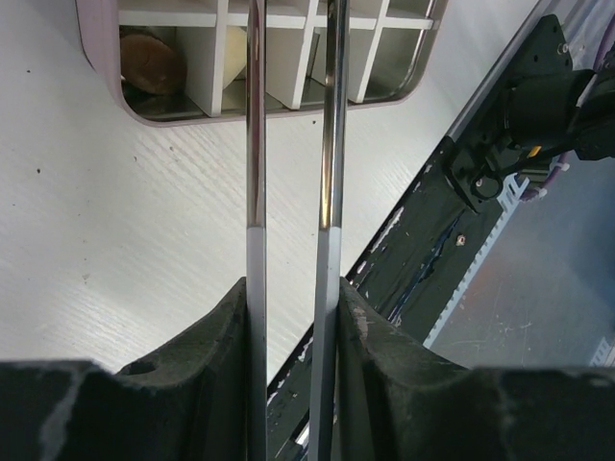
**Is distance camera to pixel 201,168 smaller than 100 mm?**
No

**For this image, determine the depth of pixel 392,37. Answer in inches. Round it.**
10 in

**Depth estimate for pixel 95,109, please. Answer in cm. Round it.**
21 cm

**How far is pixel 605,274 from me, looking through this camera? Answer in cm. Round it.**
58 cm

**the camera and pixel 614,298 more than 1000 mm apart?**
No

